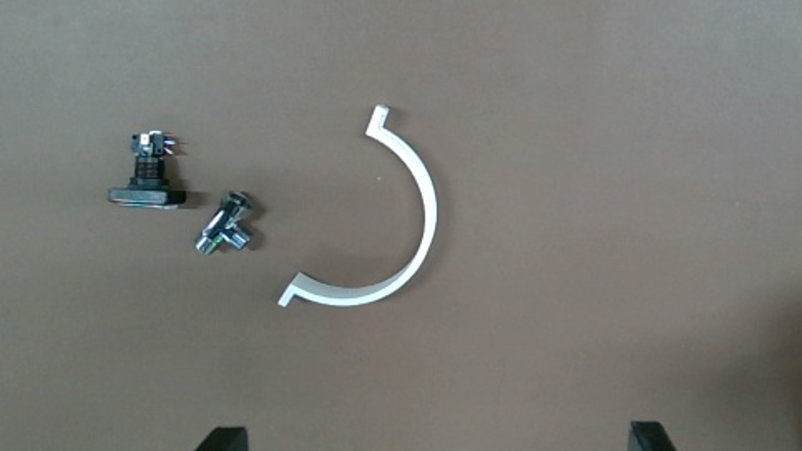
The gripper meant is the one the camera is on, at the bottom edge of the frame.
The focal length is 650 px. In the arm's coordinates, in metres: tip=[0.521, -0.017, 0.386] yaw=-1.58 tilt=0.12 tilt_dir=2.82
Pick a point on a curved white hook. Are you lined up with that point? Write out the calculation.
Curved white hook: pixel (303, 287)
Where the gripper would land: (487, 178)
Gap right in the image ≈ -0.158 m
Gap up in the image ≈ -0.088 m
Image right, in the arm's axes = (cos(yaw), sin(yaw)) = (cos(-1.58), sin(-1.58)) = (-0.009, -1.000)
Image up, in the arm's axes = (-sin(yaw), cos(yaw)) = (1.000, -0.009)
Move = gap right × image right + gap up × image up = -0.158 × (-0.009, -1.000) + (-0.088) × (1.000, -0.009) = (-0.087, 0.159) m
Goal = tip + move = (0.521, -0.017) + (-0.087, 0.159) = (0.434, 0.142) m
Length of the move = √((-0.087)² + 0.159²) = 0.181 m
Lined up (within 0.02 m)? 0.181 ≥ 0.02, so no
